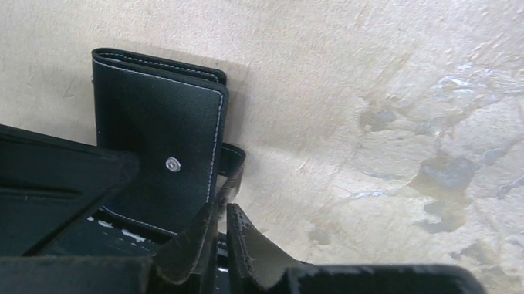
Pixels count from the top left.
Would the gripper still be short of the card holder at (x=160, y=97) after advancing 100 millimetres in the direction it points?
No
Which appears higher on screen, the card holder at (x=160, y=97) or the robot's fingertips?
The card holder at (x=160, y=97)
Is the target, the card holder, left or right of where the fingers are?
Left
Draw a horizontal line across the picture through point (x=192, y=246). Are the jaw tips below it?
No
